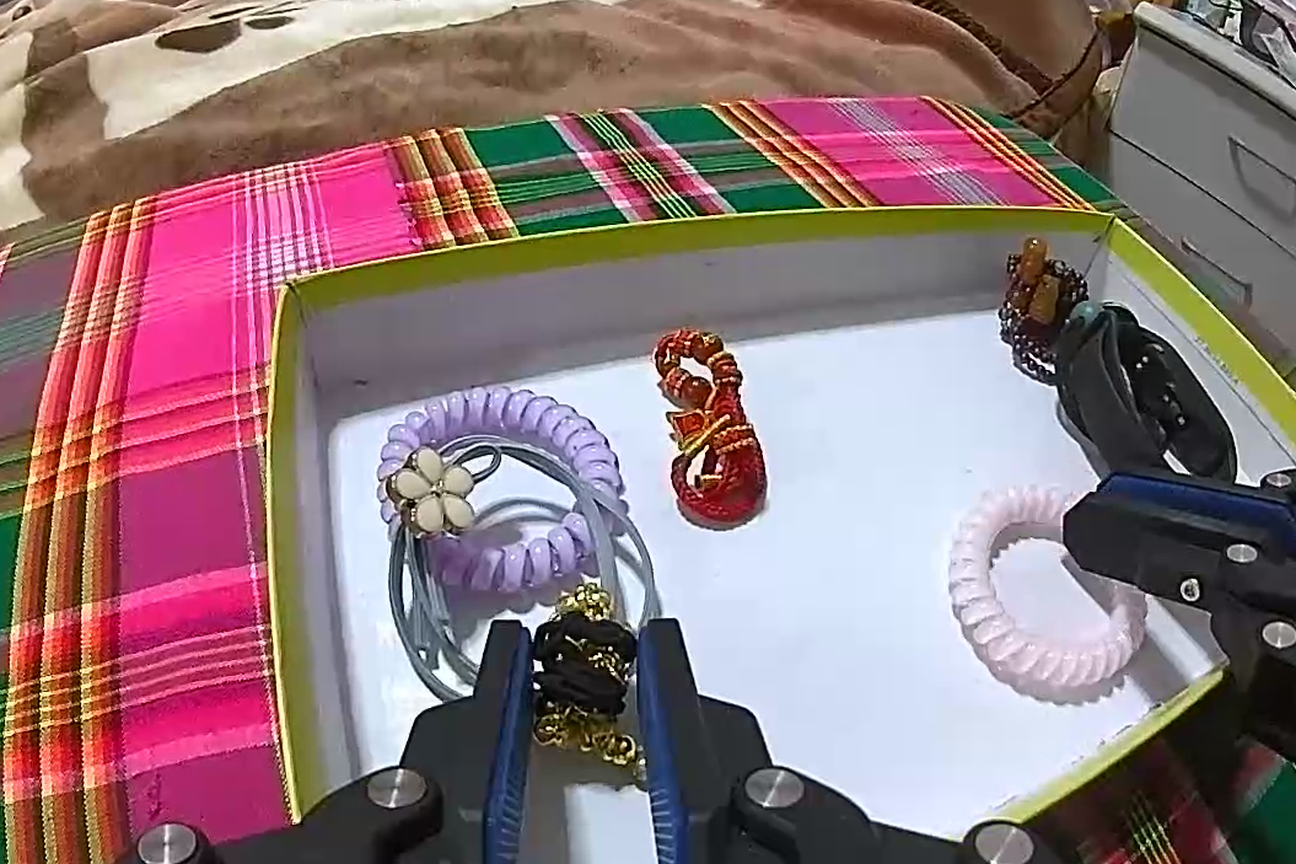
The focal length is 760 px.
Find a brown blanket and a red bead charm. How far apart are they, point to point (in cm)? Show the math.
Brown blanket: at (342, 0), depth ~ 59.8 cm
Red bead charm: at (718, 471), depth ~ 16.1 cm
Gap in the image plane ~ 50.2 cm
Depth gap = 59.8 - 16.1 = 43.7 cm
Straight-line distance = sqrt(gap in the image plane**2 + depth gap**2) = sqrt(50.2**2 + 43.7**2) = 66.6 cm
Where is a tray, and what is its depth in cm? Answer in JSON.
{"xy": [888, 400], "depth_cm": 19.1}
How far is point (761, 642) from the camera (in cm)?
14.2
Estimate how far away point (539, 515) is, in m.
0.16
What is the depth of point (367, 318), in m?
0.17
